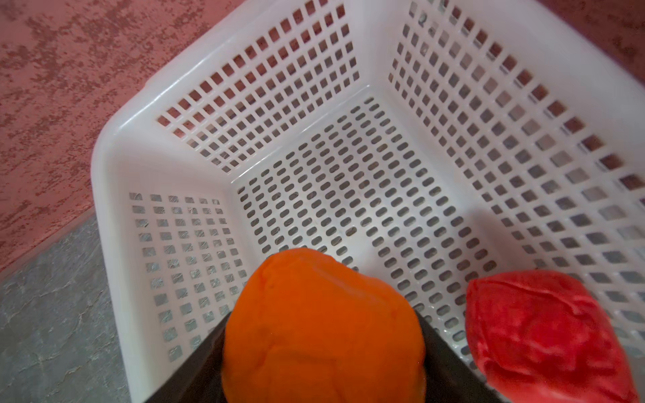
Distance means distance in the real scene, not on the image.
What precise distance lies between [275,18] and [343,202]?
5.66 inches

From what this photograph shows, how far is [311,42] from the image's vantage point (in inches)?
7.00

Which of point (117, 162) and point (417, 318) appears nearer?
point (417, 318)

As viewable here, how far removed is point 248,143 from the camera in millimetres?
220

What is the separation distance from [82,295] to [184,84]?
0.289 m

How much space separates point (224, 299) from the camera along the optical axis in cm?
17.8

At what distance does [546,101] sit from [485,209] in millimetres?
85

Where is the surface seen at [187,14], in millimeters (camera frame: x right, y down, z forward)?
(-114, -147, 196)

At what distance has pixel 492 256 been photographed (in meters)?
0.176

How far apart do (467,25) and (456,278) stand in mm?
163

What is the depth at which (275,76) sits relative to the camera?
18.6 cm

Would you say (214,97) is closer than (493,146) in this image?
No

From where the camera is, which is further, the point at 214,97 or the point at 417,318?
the point at 214,97

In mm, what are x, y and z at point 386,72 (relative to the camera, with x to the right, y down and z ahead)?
(63, -107, 209)

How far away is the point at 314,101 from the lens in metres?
0.218

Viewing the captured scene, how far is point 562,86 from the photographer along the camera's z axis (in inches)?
4.12

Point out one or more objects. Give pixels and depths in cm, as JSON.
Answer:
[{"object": "round orange", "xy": [321, 290], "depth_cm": 7.1}]

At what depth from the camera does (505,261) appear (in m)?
0.173
